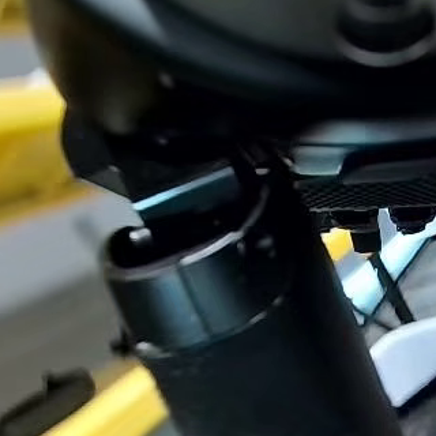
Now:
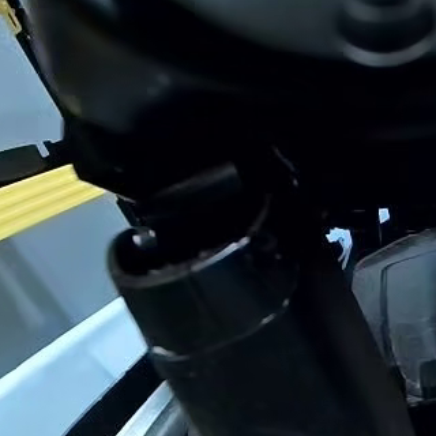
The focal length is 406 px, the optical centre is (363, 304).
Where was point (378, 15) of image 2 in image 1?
on the gripper
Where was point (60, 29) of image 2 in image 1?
on the gripper
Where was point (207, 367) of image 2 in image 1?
on the gripper
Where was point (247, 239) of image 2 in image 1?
on the gripper
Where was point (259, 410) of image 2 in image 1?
on the gripper
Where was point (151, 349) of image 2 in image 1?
on the gripper
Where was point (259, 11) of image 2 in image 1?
on the gripper
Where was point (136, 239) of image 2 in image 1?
on the gripper
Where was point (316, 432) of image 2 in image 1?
on the gripper
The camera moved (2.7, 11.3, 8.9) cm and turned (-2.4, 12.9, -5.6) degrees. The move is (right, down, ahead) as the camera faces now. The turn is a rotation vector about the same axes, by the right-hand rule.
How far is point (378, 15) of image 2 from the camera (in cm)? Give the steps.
In image 1: it moves with the camera, so can't triangulate
Depth ≈ 4.1 cm
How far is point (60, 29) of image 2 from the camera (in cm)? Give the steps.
In image 1: it moves with the camera, so can't triangulate
Depth ≈ 4.5 cm
